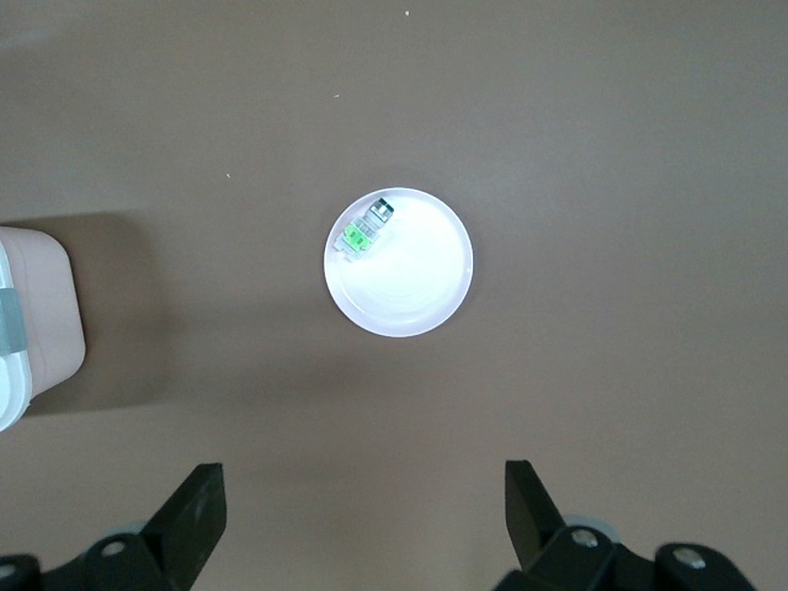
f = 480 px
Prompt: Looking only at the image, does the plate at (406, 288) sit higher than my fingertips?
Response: Yes

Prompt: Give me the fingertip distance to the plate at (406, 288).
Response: Roughly 44.7 cm

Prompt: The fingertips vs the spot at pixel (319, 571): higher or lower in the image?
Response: Higher

